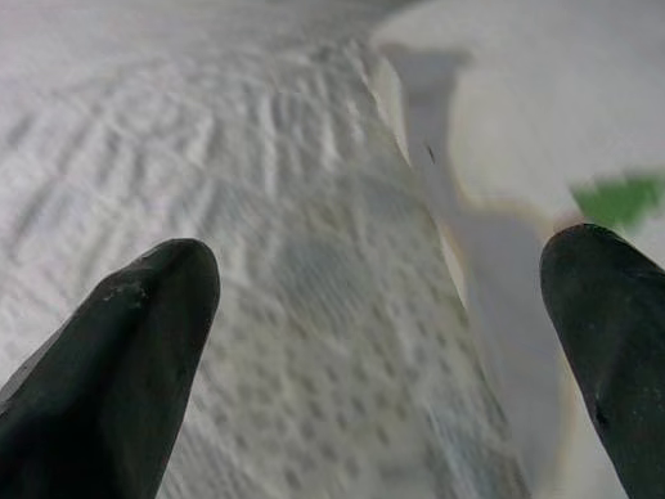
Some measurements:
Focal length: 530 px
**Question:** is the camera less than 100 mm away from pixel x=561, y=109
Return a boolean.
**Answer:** False

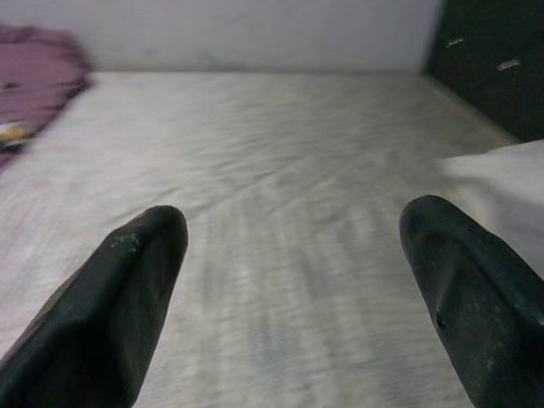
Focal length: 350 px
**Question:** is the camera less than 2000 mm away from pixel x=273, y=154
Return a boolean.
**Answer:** True

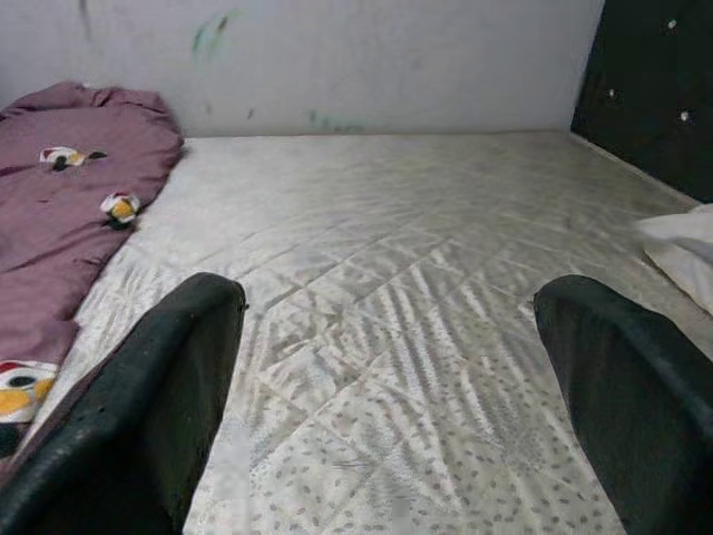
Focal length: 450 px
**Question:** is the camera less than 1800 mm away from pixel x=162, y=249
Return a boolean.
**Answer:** True

